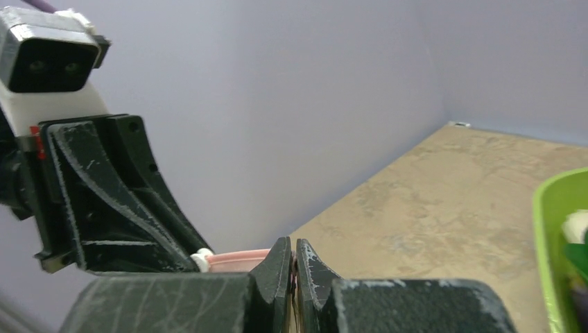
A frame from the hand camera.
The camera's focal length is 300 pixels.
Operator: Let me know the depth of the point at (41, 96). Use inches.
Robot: 7.3 inches
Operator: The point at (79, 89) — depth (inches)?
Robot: 7.9 inches
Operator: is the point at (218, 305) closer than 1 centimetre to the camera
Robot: no
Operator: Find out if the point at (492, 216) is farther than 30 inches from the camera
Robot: no
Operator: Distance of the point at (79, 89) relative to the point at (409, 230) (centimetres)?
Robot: 50.8 centimetres
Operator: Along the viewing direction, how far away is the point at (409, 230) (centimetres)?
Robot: 53.6 centimetres
